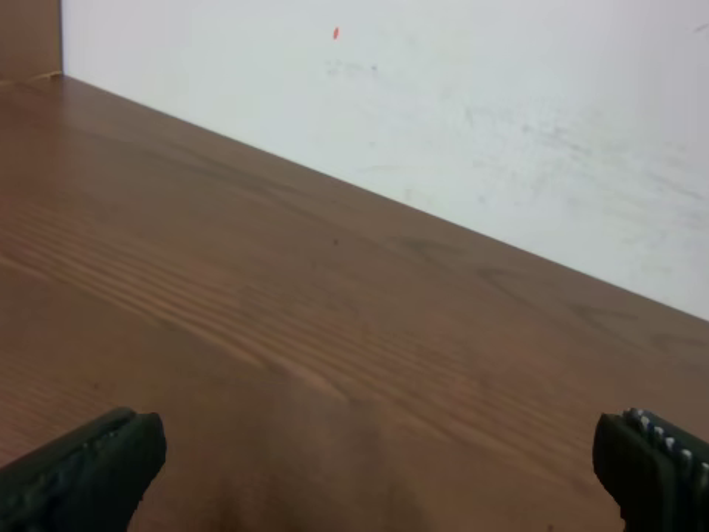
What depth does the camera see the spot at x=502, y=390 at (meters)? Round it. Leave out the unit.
0.37
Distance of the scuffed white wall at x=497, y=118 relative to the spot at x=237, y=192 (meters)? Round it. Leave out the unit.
0.30
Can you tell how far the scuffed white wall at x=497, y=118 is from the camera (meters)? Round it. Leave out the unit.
0.54
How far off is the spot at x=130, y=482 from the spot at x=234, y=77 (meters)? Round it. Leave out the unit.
0.59
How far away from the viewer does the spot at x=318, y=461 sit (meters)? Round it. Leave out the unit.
0.28
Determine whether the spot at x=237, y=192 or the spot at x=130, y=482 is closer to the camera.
spot at x=130, y=482
